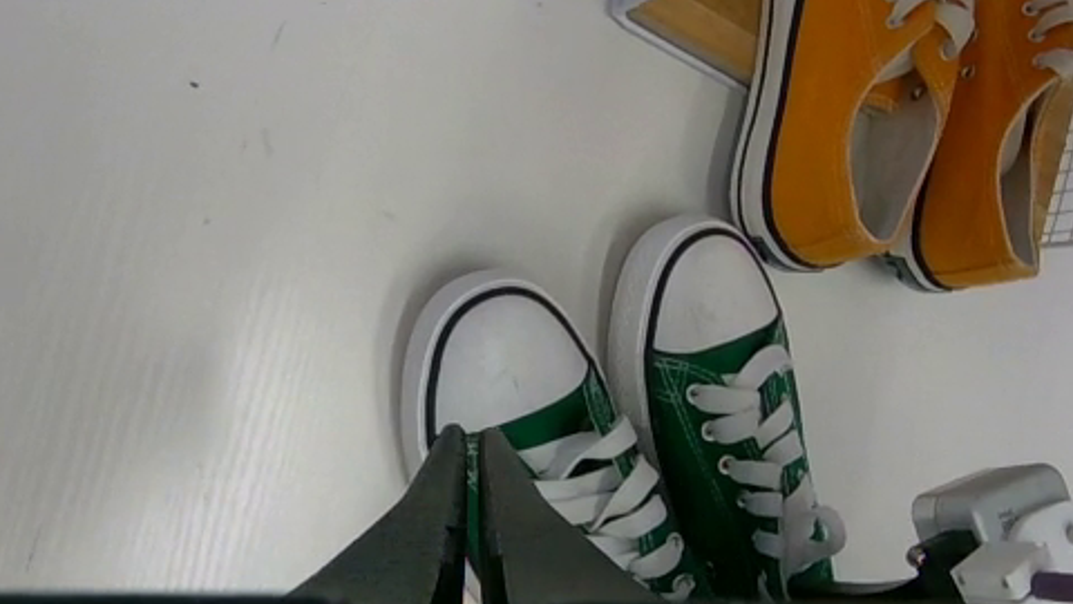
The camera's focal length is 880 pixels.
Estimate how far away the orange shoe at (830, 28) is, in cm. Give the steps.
True span ≈ 8.6 cm
Edges: (762, 17), (956, 50)
Span in the image = sqrt((956 - 762)^2 + (50 - 17)^2) = 197 px
Distance = focal length * true span / span in the image = 880 * 8.6 / 197 = 38.4 cm
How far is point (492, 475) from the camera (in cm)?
12.4
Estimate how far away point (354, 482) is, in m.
0.365
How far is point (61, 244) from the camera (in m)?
0.321
